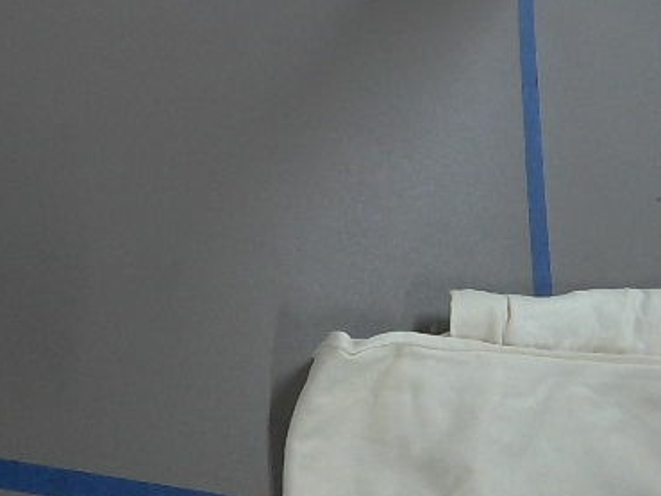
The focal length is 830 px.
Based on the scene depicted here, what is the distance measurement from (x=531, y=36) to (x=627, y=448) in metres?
0.221

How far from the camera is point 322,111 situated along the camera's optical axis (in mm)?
394

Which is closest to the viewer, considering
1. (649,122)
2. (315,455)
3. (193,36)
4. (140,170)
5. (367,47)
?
(315,455)

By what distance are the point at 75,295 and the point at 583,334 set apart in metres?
0.222

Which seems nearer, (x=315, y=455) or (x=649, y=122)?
(x=315, y=455)

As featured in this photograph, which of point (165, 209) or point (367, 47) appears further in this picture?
point (367, 47)

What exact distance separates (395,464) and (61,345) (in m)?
0.139

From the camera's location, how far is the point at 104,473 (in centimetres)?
29.8

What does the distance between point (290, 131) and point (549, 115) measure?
0.483 feet

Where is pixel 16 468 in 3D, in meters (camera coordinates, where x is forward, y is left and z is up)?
(0.288, 0.110, -0.078)

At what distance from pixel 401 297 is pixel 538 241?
0.272 ft

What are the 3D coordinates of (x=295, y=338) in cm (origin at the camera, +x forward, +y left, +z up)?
(34.6, 1.5, -3.7)

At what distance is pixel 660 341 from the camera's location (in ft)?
1.310

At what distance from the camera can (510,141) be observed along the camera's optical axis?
42.9 cm

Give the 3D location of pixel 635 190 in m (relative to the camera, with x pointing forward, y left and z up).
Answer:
(0.446, -0.157, 0.031)

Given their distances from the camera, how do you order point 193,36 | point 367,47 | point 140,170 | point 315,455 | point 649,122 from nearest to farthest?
point 315,455
point 140,170
point 193,36
point 367,47
point 649,122

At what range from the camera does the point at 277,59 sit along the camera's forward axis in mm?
396

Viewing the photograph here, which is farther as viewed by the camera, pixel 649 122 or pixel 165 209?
pixel 649 122

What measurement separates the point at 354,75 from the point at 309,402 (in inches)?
6.54

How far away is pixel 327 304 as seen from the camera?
358 millimetres

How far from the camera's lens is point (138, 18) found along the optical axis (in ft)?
1.236

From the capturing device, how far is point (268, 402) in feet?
1.088

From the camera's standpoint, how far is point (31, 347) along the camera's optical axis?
0.999ft
